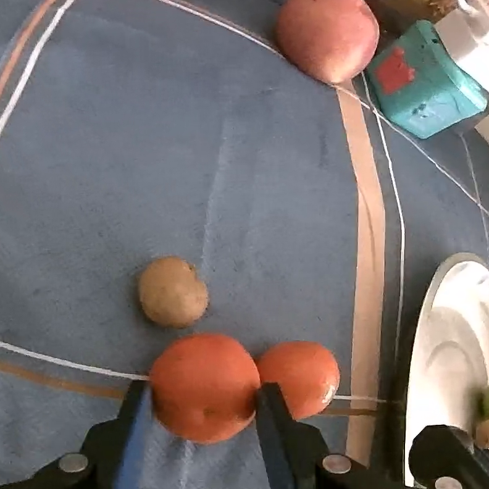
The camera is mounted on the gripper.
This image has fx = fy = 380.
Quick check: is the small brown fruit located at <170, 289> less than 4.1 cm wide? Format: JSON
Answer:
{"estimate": true}
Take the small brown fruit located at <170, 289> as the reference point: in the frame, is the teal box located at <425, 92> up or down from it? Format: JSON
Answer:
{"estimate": "up"}
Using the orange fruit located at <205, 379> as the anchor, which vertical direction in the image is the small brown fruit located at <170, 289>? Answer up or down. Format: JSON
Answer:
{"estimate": "up"}
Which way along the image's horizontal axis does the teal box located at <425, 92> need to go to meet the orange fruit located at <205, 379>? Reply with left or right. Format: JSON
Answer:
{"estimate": "left"}
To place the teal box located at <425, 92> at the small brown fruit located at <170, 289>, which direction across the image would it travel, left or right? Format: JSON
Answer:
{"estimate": "left"}
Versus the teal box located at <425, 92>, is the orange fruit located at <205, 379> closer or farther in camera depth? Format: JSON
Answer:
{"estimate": "closer"}
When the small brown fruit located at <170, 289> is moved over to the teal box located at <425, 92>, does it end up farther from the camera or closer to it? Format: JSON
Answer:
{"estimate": "farther"}
